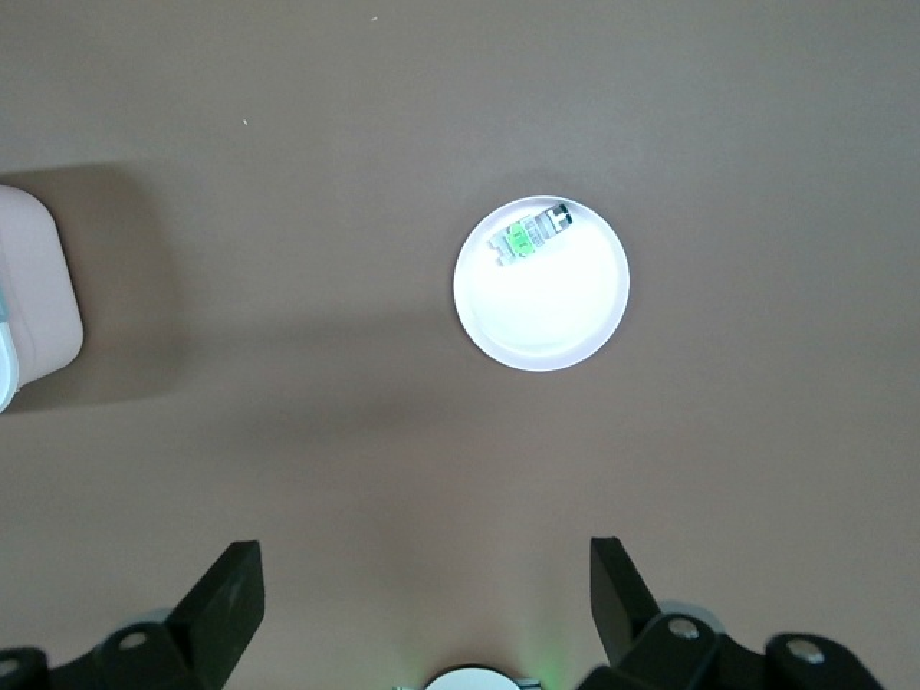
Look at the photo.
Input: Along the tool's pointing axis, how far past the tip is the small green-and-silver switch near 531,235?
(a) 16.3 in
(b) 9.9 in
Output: a
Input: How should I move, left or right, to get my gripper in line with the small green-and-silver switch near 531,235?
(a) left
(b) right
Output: b
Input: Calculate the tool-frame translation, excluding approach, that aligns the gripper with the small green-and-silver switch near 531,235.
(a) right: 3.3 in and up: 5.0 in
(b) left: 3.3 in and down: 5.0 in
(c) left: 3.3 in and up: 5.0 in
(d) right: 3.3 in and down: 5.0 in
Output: a
